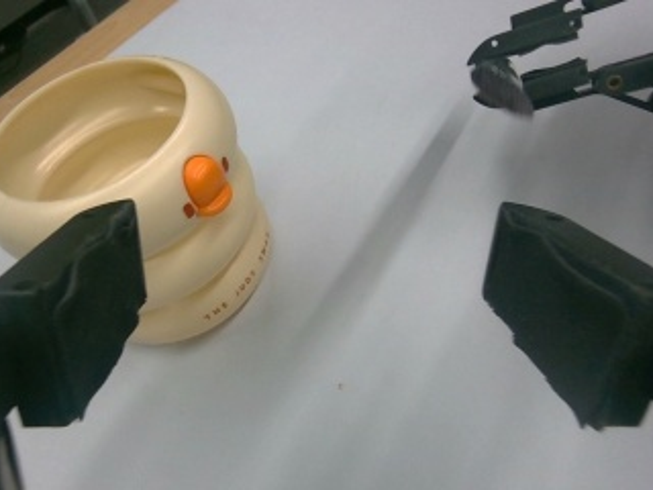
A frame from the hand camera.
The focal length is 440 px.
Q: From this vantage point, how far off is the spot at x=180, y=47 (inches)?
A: Around 14.6 inches.
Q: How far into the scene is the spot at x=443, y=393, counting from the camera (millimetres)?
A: It's roughly 190 millimetres from the lens.
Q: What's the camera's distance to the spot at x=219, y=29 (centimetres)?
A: It's about 37.9 centimetres away.
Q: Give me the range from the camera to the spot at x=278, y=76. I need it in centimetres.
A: Around 32.9 centimetres.
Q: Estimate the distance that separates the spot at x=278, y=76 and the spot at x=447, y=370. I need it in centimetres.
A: Close to 24.1 centimetres.
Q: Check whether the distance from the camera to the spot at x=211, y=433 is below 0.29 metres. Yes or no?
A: yes
